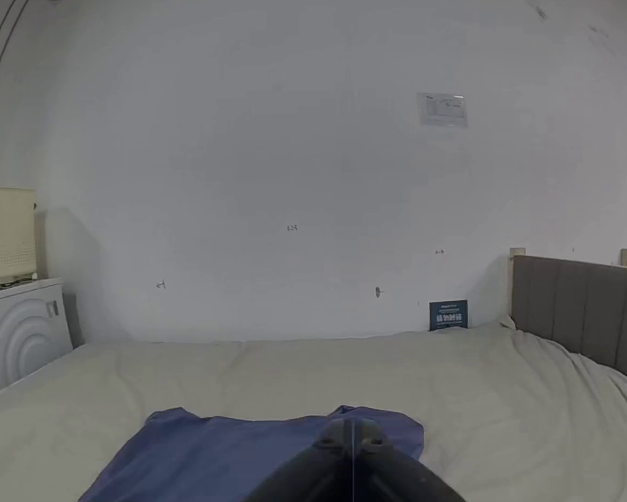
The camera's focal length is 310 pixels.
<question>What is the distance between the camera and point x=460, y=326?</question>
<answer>Approximately 120.4 centimetres.</answer>
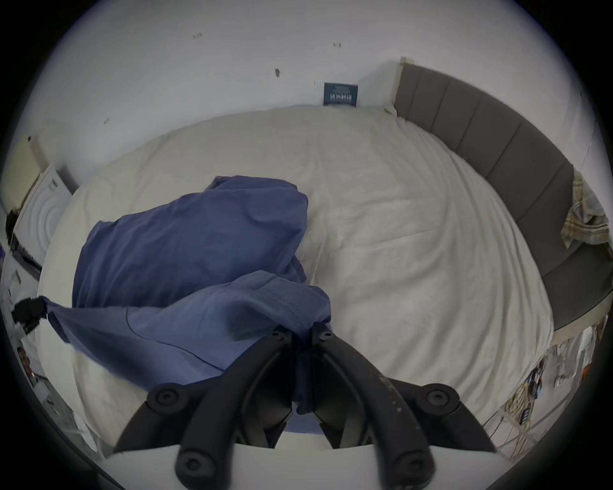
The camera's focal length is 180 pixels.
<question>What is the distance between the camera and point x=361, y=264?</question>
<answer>Approximately 25.0 centimetres.</answer>
